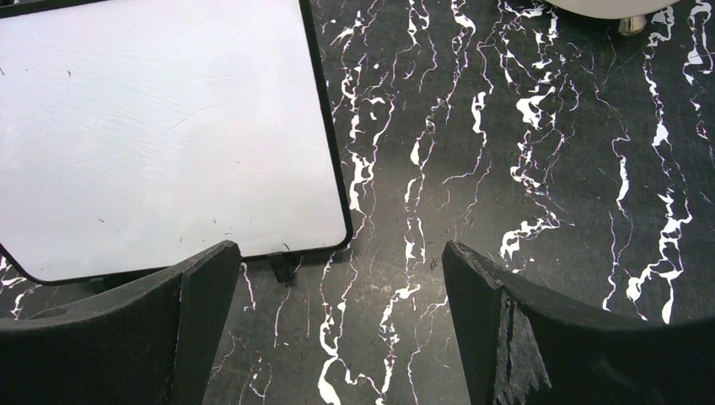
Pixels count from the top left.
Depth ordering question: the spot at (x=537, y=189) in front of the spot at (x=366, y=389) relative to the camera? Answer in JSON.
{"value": false}
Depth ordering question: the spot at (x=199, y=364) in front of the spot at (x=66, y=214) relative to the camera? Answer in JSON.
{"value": true}
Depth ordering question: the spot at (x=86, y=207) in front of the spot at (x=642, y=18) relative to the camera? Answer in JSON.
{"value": true}
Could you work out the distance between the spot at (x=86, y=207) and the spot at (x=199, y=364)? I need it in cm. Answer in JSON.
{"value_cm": 24.3}
